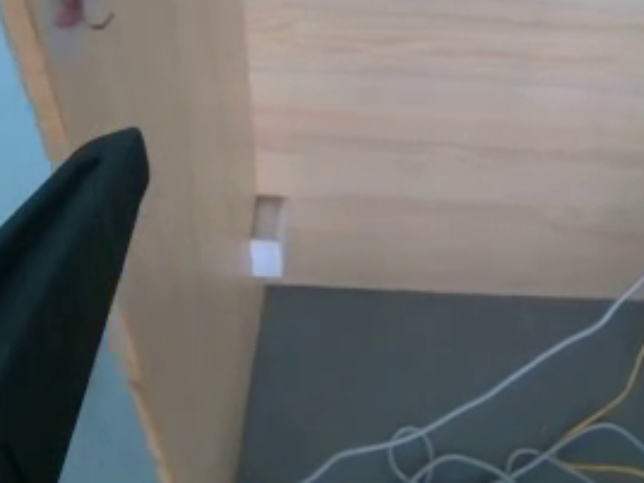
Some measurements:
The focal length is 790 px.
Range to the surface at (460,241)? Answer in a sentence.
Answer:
That's 115.6 cm.
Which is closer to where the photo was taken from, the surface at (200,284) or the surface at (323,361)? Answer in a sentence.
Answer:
That's the surface at (200,284).
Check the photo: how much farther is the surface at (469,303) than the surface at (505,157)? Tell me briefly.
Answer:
Estimated 20.3 cm.
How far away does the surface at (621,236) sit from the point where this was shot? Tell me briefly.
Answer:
Estimated at 113.2 cm.
